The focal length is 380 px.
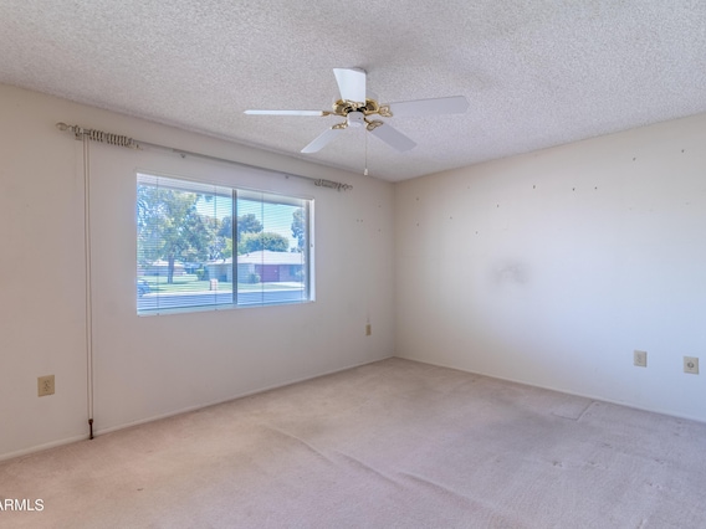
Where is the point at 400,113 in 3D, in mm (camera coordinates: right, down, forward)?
(255, -804, 2037)

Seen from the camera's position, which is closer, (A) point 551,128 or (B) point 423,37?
(B) point 423,37

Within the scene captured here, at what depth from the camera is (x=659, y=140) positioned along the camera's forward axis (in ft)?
9.94

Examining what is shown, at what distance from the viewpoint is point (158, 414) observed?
2899mm

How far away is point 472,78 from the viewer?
227 centimetres

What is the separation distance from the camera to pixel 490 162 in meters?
4.04

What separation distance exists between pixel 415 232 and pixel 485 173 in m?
1.09

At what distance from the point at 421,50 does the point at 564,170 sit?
7.37 feet

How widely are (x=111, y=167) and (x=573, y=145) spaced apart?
12.5ft

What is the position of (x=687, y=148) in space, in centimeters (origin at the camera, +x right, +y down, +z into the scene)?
(255, -89, 291)

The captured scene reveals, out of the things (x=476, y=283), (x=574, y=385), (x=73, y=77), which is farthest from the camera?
(x=476, y=283)

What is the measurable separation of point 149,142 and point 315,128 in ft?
4.08

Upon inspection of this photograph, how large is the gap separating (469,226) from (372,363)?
194 centimetres

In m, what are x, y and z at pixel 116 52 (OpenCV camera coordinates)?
(-1.22, -1.09, 1.97)

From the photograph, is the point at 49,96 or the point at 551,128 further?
the point at 551,128

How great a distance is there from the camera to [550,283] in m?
3.63

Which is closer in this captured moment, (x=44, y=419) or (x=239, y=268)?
(x=44, y=419)

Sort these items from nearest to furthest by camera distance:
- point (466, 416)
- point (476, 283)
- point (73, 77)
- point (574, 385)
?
point (73, 77), point (466, 416), point (574, 385), point (476, 283)

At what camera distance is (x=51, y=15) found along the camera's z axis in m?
1.68

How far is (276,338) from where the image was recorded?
3668 millimetres

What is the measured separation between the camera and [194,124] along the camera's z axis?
2.97 m

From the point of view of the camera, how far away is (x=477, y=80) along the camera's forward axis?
2.28 m

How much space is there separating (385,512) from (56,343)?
227 cm
